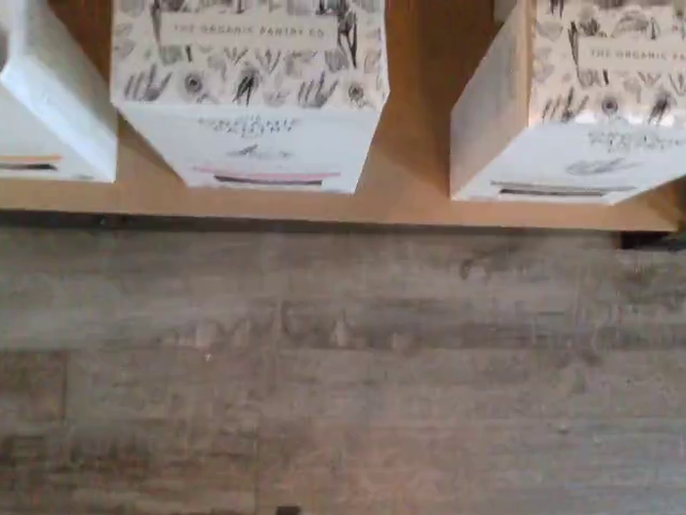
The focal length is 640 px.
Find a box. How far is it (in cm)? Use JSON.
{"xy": [253, 93], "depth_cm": 28.5}
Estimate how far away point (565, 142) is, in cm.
31.9
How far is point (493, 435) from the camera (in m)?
0.527
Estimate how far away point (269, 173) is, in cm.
40.3
